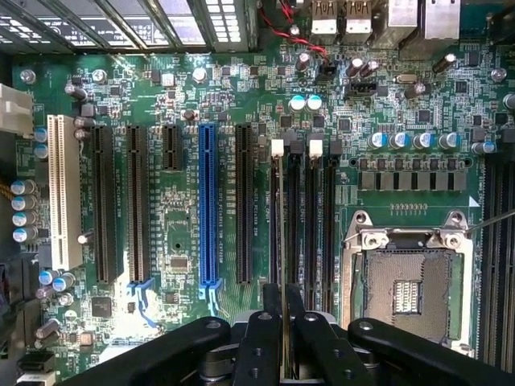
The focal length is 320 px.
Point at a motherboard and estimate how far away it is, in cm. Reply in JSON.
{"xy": [210, 177], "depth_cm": 17.6}
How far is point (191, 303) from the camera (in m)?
0.19
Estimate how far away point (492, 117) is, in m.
0.18
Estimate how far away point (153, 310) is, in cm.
18.9
